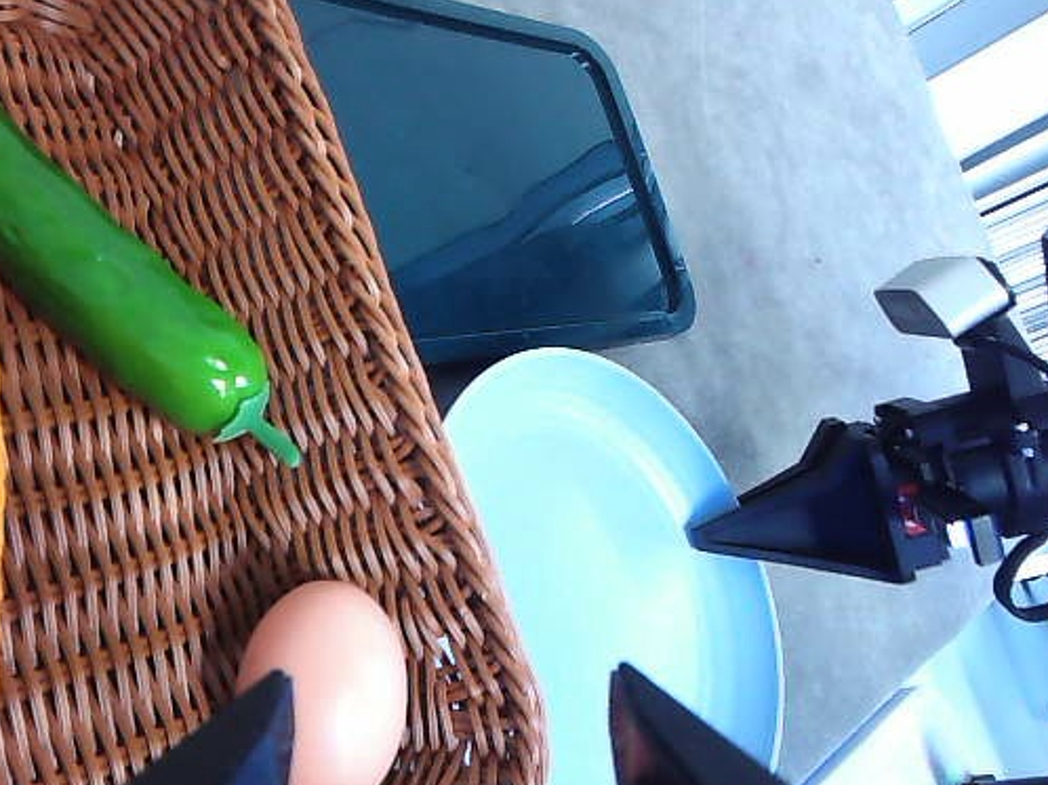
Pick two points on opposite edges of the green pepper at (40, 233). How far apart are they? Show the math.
Physical span ~ 2.9 cm
Edge pixels: (0, 271), (85, 192)
Span in the image = sqrt((85 - 0)**2 + (271 - 192)**2) = 116 px
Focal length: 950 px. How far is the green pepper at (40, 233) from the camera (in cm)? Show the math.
Distance = focal length * physical span / span in the image = 950 * 2.9 / 116 = 23.8 cm
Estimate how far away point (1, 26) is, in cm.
27.5
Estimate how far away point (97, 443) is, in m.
0.254
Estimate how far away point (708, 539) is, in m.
0.408
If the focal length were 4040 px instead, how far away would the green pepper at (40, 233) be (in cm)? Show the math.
Distance = focal length * physical span / span in the image = 4040 * 2.9 / 116 = 101.0 cm
